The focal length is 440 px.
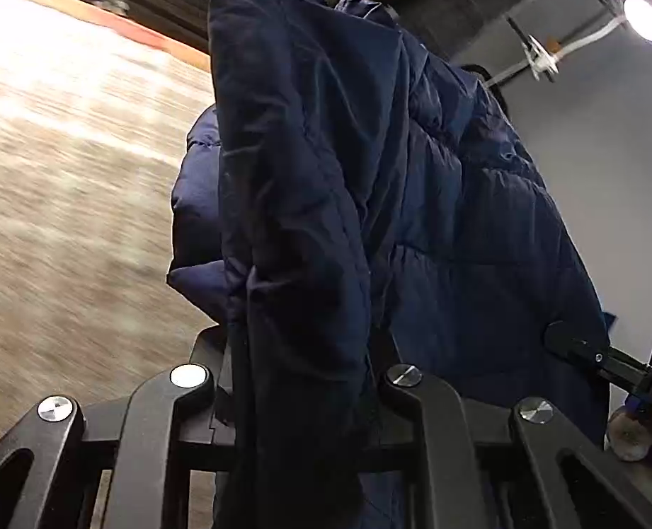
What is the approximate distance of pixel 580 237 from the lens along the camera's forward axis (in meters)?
1.339

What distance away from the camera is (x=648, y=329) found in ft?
3.646

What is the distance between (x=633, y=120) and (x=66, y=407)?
1.701 metres

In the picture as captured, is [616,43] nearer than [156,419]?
No

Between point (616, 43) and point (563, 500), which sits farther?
point (616, 43)

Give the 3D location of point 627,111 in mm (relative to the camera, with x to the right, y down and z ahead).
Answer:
(1107, -488, 1239)

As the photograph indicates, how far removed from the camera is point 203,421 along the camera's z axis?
0.078 meters

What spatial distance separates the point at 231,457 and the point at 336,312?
3.5 cm

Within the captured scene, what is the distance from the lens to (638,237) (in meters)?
1.182

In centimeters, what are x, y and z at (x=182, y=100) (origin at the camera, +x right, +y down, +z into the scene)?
(-11.0, -12.4, 30.5)

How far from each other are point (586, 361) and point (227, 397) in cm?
22.8

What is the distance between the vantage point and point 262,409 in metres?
0.081

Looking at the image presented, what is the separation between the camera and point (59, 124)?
8.65 inches

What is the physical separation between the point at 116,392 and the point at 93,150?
0.474 feet

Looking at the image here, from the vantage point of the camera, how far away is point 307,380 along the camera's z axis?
0.269 ft

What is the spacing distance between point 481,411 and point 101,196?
0.227 meters

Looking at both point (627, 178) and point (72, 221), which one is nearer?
point (72, 221)

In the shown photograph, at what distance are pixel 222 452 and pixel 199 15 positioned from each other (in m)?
1.032

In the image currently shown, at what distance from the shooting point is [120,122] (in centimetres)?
25.4

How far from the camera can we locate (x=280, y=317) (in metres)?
0.085

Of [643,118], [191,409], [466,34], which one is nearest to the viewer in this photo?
[191,409]

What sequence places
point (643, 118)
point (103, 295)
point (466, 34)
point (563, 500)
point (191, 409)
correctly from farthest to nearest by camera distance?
point (643, 118) → point (466, 34) → point (103, 295) → point (191, 409) → point (563, 500)

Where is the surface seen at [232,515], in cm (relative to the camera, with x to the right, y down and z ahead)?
(-1.9, 5.7, 8.4)
